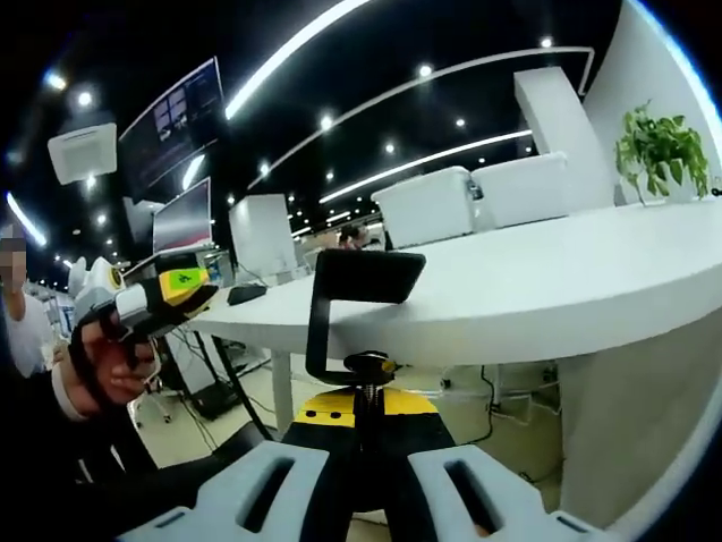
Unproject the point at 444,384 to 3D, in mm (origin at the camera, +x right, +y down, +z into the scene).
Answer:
(430, 595, 1089)

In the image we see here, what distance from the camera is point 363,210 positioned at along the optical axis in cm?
531.2

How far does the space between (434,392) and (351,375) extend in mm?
1183

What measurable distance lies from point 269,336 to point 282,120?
141.84 inches

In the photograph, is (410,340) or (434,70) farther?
(434,70)

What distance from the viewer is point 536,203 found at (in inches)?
27.07

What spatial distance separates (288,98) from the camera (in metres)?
2.377

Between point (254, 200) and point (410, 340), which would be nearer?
point (410, 340)

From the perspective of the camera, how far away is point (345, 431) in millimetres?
69

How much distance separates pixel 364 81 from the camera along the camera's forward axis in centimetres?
232.4

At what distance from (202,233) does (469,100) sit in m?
4.014

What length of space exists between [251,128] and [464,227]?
3.346m

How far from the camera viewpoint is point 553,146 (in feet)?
5.790

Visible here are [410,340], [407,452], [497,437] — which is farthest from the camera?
[497,437]

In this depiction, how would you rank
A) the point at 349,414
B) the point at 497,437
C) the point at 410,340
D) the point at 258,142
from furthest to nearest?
the point at 258,142 → the point at 497,437 → the point at 410,340 → the point at 349,414

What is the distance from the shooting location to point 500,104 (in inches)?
109.18

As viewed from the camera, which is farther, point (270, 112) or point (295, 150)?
point (295, 150)

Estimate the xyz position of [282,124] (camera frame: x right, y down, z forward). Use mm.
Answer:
(-1175, -2148, 2902)

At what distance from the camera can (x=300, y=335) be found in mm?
156

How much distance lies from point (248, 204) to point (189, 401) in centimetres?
415.9

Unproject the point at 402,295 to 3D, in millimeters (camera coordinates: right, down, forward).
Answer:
(22, 13, 125)

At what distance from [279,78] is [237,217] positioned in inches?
134.19

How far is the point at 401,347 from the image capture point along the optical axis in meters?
0.107
